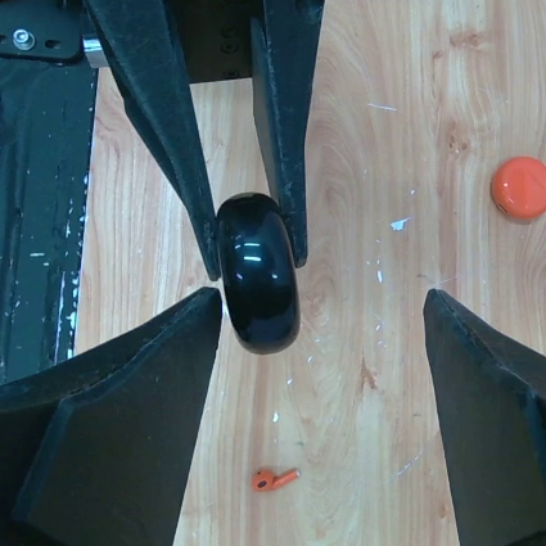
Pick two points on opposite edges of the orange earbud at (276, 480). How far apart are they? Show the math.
Actual size ≈ 2.9 cm
Edges: (252, 480), (294, 480)
Size in pixels = 294 - 252 = 42 px
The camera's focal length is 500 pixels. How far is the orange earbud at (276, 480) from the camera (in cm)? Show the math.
Distance = focal length × actual size / size in pixels = 500 × 2.9 / 42 = 34.5 cm
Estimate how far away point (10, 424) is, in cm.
5.6
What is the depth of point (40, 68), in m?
0.352
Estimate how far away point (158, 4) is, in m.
0.123
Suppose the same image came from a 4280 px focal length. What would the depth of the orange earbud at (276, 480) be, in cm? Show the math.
Distance = focal length × actual size / size in pixels = 4280 × 2.9 / 42 = 295.5 cm
